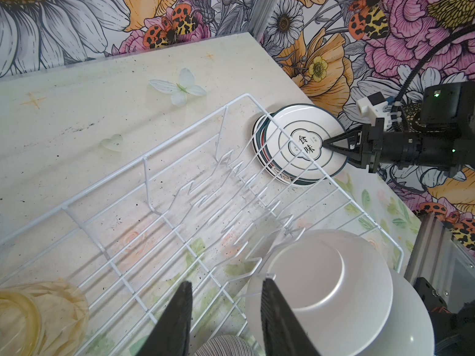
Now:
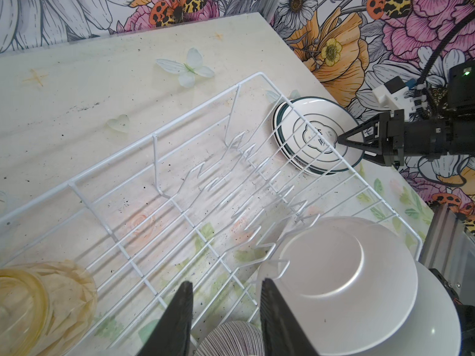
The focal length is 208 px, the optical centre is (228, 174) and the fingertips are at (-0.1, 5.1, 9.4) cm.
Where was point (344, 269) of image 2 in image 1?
[327, 281]
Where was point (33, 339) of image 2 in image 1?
out of view
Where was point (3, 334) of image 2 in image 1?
out of view
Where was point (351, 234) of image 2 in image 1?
[333, 246]
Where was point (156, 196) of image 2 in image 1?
[148, 213]
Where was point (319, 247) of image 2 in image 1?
[304, 260]
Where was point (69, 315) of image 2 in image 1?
[60, 334]
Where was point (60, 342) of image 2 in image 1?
out of view
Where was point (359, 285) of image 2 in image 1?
[340, 297]
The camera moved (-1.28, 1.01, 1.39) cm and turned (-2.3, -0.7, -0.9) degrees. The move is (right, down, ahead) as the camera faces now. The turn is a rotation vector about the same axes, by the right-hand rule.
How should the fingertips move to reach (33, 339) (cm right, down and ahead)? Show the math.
Same point in image 1: out of view, so can't triangulate
Depth by eye ≈ 13.6 cm
Right of the camera ≈ -12.8 cm
Down from the camera ≈ 10.1 cm
Offset = (right, down, depth) - fingertips = (-12.8, 10.1, 13.6) - (-0.1, 5.1, 9.4) = (-12.7, 5.0, 4.2) cm
Between the fingers? no
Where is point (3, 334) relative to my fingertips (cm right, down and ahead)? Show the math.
Same point in image 1: out of view, so can't triangulate
Depth by eye ≈ 13.2 cm
Right of the camera ≈ -14.3 cm
Down from the camera ≈ 9.6 cm
Offset = (right, down, depth) - fingertips = (-14.3, 9.6, 13.2) - (-0.1, 5.1, 9.4) = (-14.2, 4.5, 3.8) cm
Between the fingers? no
